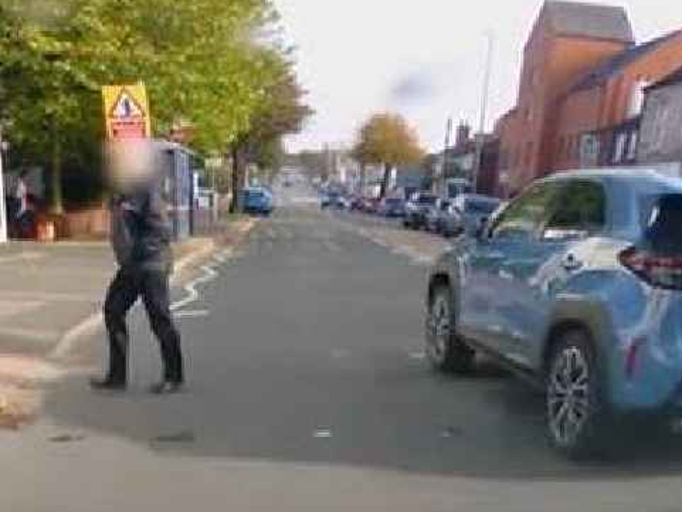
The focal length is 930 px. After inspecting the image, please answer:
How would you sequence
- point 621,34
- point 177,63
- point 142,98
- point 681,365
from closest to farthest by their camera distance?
point 681,365, point 142,98, point 177,63, point 621,34

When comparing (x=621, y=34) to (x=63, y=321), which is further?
(x=621, y=34)

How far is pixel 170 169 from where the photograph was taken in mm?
20366

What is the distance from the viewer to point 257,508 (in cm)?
464

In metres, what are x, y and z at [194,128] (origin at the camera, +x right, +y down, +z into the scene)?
(-3.92, -3.42, 25.05)

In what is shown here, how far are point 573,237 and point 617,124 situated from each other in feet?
139

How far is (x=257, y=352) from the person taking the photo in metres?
8.84

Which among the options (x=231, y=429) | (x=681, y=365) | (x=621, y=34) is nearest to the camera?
(x=681, y=365)

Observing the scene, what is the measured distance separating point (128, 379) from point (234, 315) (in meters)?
3.82

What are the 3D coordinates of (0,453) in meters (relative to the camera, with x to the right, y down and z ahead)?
(-2.04, 1.18, 5.55)

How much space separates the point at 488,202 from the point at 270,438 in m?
28.6

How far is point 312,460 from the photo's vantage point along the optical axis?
215 inches

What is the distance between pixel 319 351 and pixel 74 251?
38.1 feet

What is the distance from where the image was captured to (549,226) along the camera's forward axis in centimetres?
643

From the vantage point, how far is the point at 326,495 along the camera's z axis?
15.9ft

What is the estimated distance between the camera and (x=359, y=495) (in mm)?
4858

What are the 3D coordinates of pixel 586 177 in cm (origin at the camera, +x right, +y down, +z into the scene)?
(166, -53, 630)

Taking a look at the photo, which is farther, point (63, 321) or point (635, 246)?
point (63, 321)

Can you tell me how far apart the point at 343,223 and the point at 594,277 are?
131 ft

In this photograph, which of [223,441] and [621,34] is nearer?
[223,441]

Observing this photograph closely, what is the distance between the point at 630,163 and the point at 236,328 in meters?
34.9

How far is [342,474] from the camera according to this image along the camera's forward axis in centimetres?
520

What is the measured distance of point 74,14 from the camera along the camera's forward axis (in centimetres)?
2074
